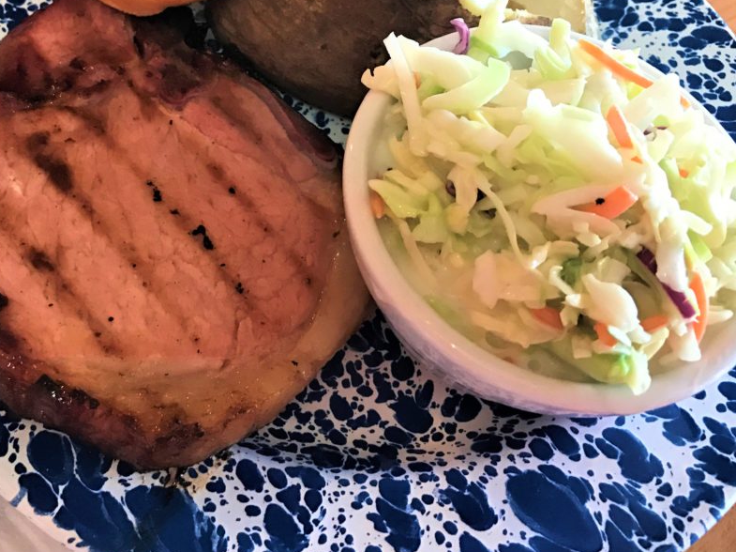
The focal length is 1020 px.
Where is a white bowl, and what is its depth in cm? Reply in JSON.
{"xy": [493, 368], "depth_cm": 24.4}
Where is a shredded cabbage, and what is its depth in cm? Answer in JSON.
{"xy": [565, 203], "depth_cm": 24.5}
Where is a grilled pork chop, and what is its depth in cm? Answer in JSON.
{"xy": [138, 248], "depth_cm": 29.0}
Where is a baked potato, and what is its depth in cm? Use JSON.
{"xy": [360, 8], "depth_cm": 29.8}
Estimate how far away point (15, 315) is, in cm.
27.8
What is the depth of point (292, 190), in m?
0.30
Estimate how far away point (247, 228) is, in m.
0.30
